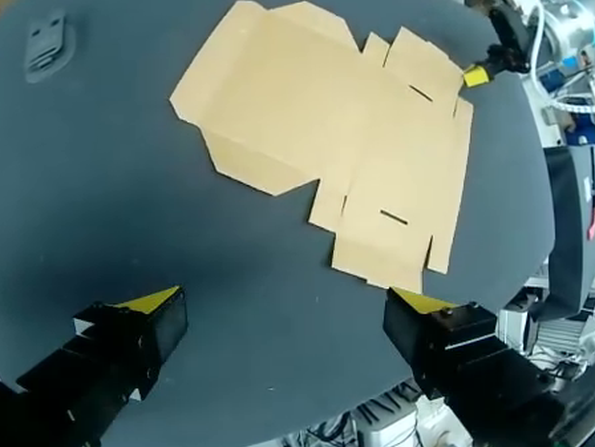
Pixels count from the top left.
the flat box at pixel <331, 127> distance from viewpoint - 0.31 metres
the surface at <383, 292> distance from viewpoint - 0.32 metres
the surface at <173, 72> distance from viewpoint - 0.25 metres
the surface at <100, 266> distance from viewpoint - 0.22 metres
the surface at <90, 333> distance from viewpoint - 0.07 metres
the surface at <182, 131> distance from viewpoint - 0.25 metres
